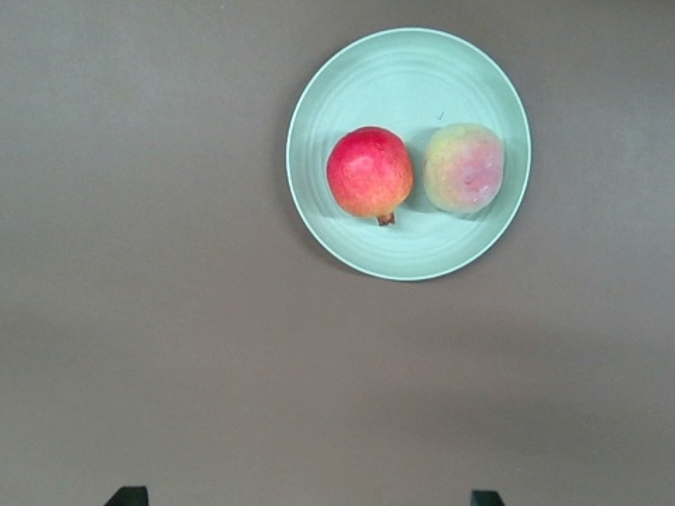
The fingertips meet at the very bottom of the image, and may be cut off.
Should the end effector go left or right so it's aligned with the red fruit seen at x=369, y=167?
I'm going with right.
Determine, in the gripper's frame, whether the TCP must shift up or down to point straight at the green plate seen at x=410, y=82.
Move up.
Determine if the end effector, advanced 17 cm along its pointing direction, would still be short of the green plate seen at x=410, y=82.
Yes.
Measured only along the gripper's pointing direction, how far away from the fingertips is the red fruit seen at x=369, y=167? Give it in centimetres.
Close to 30.5 cm.
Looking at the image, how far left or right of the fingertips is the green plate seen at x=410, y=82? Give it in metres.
Approximately 0.070 m to the right.
